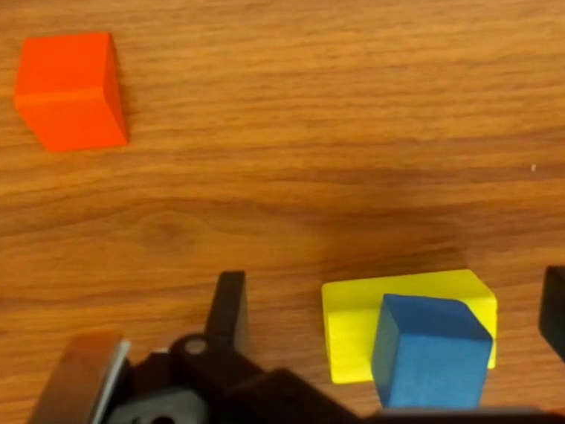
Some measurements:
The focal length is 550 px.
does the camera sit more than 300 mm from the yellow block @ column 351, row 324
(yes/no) No.
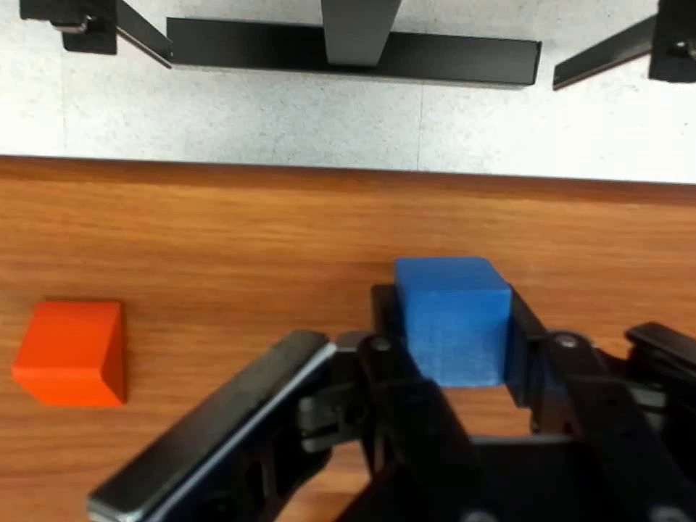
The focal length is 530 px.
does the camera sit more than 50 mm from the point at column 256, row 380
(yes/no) Yes.
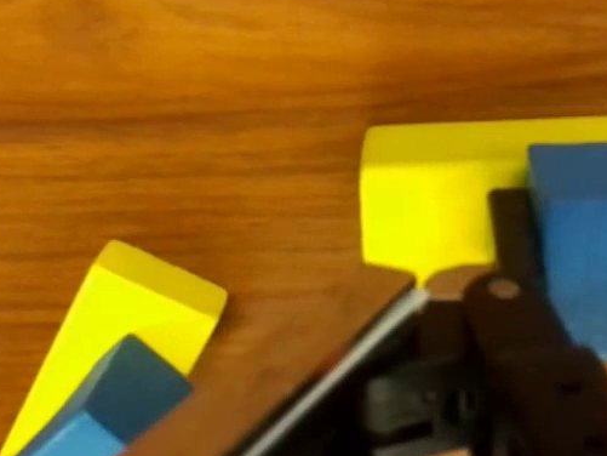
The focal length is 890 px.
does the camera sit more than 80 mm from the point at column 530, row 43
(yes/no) Yes.
